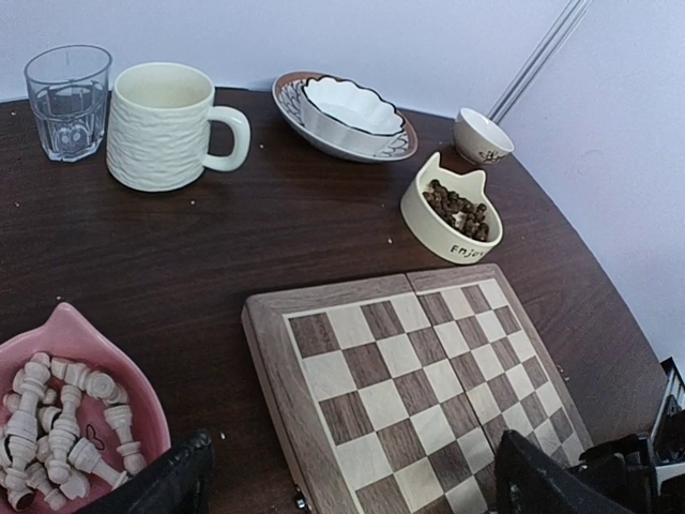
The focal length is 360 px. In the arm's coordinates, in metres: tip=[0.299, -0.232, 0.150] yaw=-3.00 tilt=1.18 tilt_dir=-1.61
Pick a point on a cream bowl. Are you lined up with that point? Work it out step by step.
Cream bowl: at (447, 243)
Going straight down, the gripper lands at: (265, 490)
Error right in the picture: about 0.156 m
Error up in the picture: about 0.251 m
Picture right, in the arm's axes = (cos(yaw), sin(yaw)) = (cos(-3.00), sin(-3.00)) = (-0.990, -0.141)
Picture up, in the arm's axes = (-sin(yaw), cos(yaw)) = (0.141, -0.990)
Move = error right * picture right + error up * picture up = 0.156 * (-0.990, -0.141) + 0.251 * (0.141, -0.990) = (-0.119, -0.270) m
Target = tip + move = (0.299, -0.232) + (-0.119, -0.270) = (0.180, -0.502) m
Distance to move = sqrt((-0.119)^2 + (-0.270)^2) = 0.295 m
Lined up (within 0.02 m)? 0.295 >= 0.02, so no
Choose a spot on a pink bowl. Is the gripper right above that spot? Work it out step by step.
Pink bowl: at (67, 336)
Going straight down, the gripper lands at: (265, 490)
Error right in the picture: about -0.132 m
Error up in the picture: about 0.050 m
Picture right, in the arm's axes = (cos(yaw), sin(yaw)) = (cos(-3.00), sin(-3.00)) = (-0.990, -0.141)
Picture up, in the arm's axes = (-sin(yaw), cos(yaw)) = (0.141, -0.990)
Move = error right * picture right + error up * picture up = -0.132 * (-0.990, -0.141) + 0.050 * (0.141, -0.990) = (0.138, -0.031) m
Target = tip + move = (0.299, -0.232) + (0.138, -0.031) = (0.437, -0.263) m
Distance to move = sqrt(0.138^2 + (-0.031)^2) = 0.141 m
Lined up (within 0.02 m)? 0.141 >= 0.02, so no
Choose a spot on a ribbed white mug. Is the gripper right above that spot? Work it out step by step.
Ribbed white mug: at (161, 138)
Going straight down, the gripper lands at: (265, 490)
Error right in the picture: about -0.137 m
Error up in the picture: about 0.216 m
Picture right, in the arm's axes = (cos(yaw), sin(yaw)) = (cos(-3.00), sin(-3.00)) = (-0.990, -0.141)
Picture up, in the arm's axes = (-sin(yaw), cos(yaw)) = (0.141, -0.990)
Move = error right * picture right + error up * picture up = -0.137 * (-0.990, -0.141) + 0.216 * (0.141, -0.990) = (0.166, -0.195) m
Target = tip + move = (0.299, -0.232) + (0.166, -0.195) = (0.465, -0.427) m
Distance to move = sqrt(0.166^2 + (-0.195)^2) = 0.256 m
Lined up (within 0.02 m)? 0.256 >= 0.02, so no
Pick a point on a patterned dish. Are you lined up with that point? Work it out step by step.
Patterned dish: at (286, 90)
Going straight down, the gripper lands at: (265, 490)
Error right in the picture: about -0.059 m (measured parallel to the ground, though from here the point appears right of the landing spot)
Error up in the picture: about 0.415 m
Picture right, in the arm's axes = (cos(yaw), sin(yaw)) = (cos(-3.00), sin(-3.00)) = (-0.990, -0.141)
Picture up, in the arm's axes = (-sin(yaw), cos(yaw)) = (0.141, -0.990)
Move = error right * picture right + error up * picture up = -0.059 * (-0.990, -0.141) + 0.415 * (0.141, -0.990) = (0.117, -0.403) m
Target = tip + move = (0.299, -0.232) + (0.117, -0.403) = (0.416, -0.635) m
Distance to move = sqrt(0.117^2 + (-0.403)^2) = 0.420 m
Lined up (within 0.02 m)? 0.420 >= 0.02, so no
